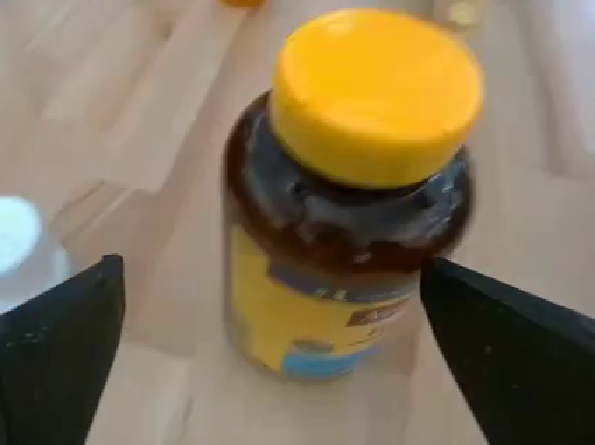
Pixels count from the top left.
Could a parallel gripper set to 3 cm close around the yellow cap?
no
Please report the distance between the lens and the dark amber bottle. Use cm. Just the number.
10.7
